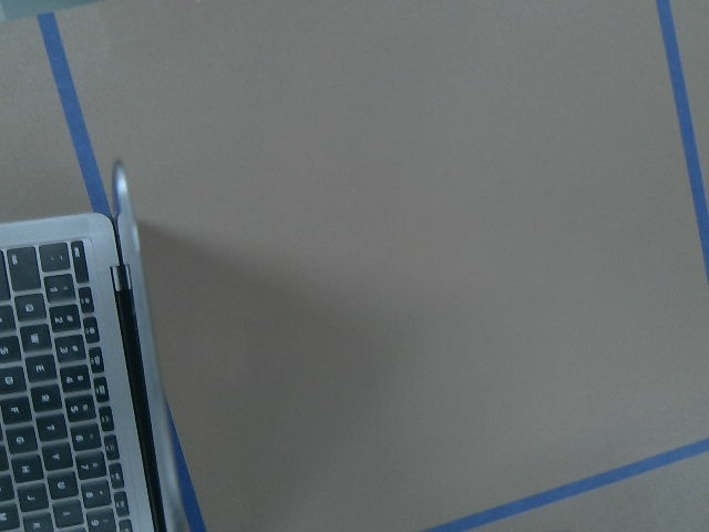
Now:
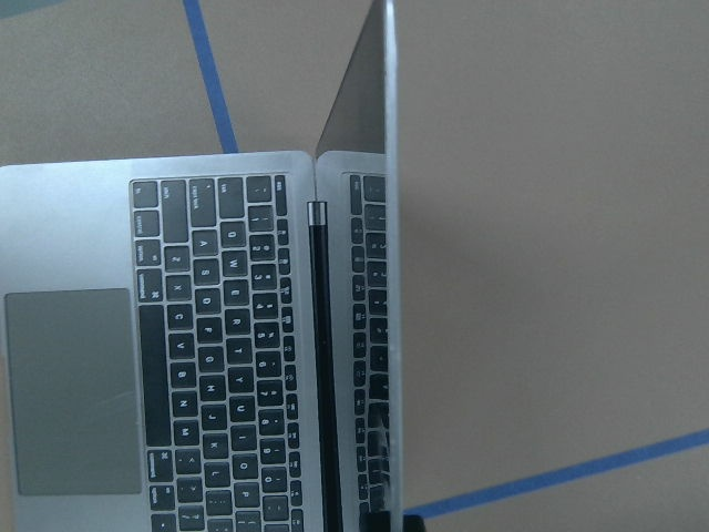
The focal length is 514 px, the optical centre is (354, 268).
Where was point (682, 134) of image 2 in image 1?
[558, 208]
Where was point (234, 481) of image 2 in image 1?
out of view
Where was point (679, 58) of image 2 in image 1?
[558, 134]
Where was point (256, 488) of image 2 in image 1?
out of view
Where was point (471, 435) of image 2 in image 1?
[355, 496]
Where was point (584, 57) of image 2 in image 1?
[469, 129]
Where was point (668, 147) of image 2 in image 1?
[545, 220]
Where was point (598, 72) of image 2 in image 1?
[482, 145]
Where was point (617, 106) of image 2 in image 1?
[499, 180]
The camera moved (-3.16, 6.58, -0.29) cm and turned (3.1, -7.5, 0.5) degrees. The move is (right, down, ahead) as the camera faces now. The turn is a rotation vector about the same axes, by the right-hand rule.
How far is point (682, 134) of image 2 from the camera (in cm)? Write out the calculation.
Same point in image 1: (558, 208)
Lens distortion: small
Without the rotation = (558, 208) rotated by (-3.1, 7.5, -0.5) degrees = (639, 231)
Parallax in y = 231 − 134 = 97 px
Pixels from centre = 231 − 268 = -37 px
Depth = (focal length × move down − pixels from centre × move ahead) ÷ parallax = (514 × 6.58 − (-37) × (-0.29)) ÷ 97 = (3382.12 − 10.73) ÷ 97 = 3371.39 ÷ 97 = 34.8 cm
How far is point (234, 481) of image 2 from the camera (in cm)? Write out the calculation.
Same point in image 1: out of view, so can't triangulate
Depth by eye ≈ 32.3 cm
